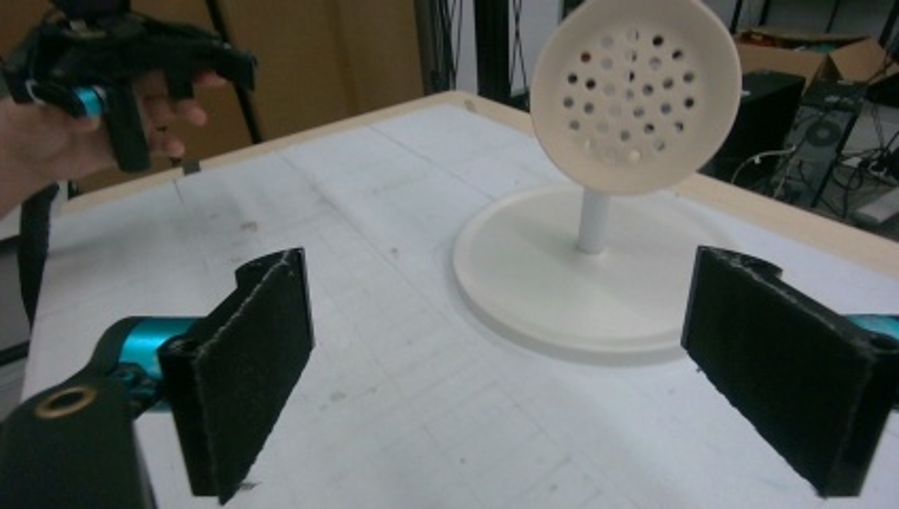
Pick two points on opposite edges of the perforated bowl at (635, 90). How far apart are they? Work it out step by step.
True size ≈ 10.0 cm
Opposite edges: (533, 97), (738, 97)
Size in the image = 738 − 533 = 205 px
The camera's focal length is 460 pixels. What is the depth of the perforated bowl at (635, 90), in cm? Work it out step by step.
Distance = focal length × true size / size in the image = 460 × 10.0 / 205 = 22.4 cm
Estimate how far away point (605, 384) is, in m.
0.255
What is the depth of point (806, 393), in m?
0.069
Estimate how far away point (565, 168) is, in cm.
24.7
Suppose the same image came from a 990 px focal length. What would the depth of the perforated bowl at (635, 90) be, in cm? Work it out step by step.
Distance = focal length × true size / size in the image = 990 × 10.0 / 205 = 48.3 cm
